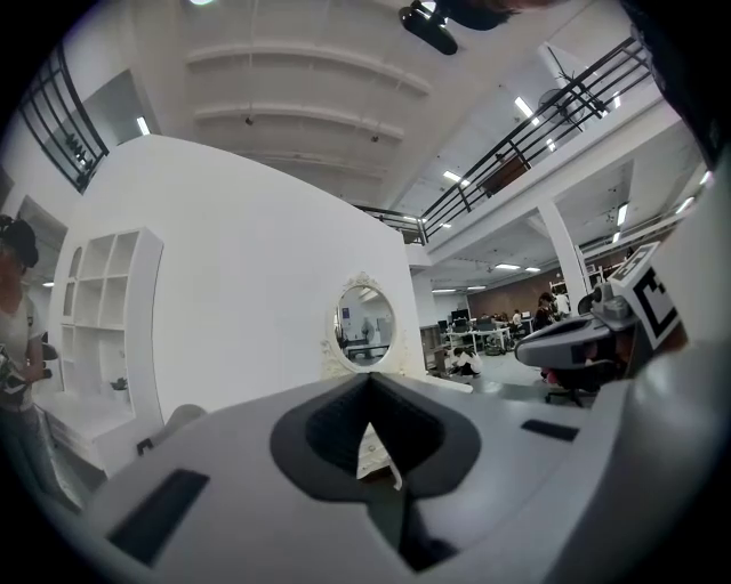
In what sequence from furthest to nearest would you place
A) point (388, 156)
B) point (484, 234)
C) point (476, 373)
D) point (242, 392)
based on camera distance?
1. point (388, 156)
2. point (476, 373)
3. point (484, 234)
4. point (242, 392)

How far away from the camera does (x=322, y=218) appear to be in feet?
4.25

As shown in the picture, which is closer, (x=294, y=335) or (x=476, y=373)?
(x=294, y=335)

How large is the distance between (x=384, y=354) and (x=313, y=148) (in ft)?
16.59

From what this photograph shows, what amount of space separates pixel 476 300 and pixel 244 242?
7.77 meters

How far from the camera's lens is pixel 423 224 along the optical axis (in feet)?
13.13

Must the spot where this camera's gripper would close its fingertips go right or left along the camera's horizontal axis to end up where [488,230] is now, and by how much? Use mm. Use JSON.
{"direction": "right", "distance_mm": 2113}

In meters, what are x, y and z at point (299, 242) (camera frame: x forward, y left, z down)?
(1.177, 0.474, -0.354)

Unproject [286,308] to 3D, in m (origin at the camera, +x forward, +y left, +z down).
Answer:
(1.045, 0.508, 0.111)

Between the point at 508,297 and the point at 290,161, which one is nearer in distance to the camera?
the point at 290,161

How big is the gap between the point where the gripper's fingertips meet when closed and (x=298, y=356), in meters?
1.06

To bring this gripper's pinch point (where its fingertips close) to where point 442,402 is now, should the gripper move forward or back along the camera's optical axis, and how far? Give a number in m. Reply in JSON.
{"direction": "back", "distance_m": 0.045}

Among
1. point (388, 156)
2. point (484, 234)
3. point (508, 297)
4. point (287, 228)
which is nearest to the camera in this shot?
point (287, 228)

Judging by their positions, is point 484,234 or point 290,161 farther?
point 290,161

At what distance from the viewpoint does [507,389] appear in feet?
7.48

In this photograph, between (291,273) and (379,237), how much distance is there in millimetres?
789

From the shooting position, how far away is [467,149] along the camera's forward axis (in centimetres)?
386.9

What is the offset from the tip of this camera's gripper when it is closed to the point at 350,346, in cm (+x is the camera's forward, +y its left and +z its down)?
(105.3, 11.5, 32.9)

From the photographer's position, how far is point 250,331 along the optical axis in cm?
93.7

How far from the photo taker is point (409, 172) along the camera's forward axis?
160.12 inches

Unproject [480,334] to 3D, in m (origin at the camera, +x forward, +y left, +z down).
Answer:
(5.390, -4.071, 1.551)

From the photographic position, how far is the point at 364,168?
4.51 meters

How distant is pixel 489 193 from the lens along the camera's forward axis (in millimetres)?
2587

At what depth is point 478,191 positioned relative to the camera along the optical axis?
2.91 metres

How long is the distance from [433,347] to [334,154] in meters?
5.97

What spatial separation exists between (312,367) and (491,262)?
5.27 metres

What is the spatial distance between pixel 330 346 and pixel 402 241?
3.647 feet
